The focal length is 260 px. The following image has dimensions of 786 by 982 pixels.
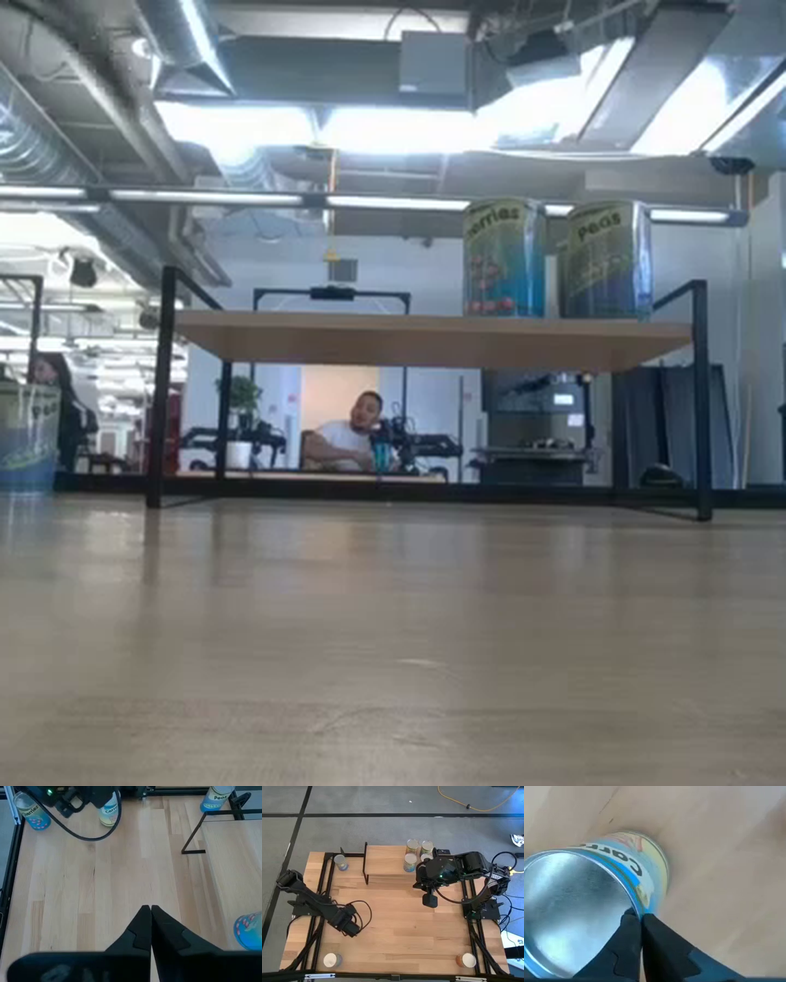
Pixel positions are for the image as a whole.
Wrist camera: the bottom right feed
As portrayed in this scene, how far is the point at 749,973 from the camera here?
239 mm

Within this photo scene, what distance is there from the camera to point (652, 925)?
0.093 m

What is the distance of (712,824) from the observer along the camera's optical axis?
20.1 cm

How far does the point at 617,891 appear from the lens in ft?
0.376

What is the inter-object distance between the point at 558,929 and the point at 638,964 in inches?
2.69

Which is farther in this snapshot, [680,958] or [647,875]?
[647,875]

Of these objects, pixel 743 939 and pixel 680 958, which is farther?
pixel 743 939

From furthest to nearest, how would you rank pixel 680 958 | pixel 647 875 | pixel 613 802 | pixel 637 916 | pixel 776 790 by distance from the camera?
1. pixel 613 802
2. pixel 776 790
3. pixel 647 875
4. pixel 637 916
5. pixel 680 958

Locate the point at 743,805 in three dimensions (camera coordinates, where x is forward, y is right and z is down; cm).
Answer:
(19.2, 6.1, -5.5)

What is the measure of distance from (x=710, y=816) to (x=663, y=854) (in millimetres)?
45

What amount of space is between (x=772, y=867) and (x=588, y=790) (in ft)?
0.506

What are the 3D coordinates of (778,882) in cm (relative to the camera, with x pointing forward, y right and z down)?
(20.6, 8.9, -0.1)

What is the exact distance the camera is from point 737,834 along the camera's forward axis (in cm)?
20.0

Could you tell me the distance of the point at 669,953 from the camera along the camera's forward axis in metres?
0.072

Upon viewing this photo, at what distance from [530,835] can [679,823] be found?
142mm

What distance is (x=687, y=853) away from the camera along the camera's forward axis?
212 mm

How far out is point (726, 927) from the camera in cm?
22.8

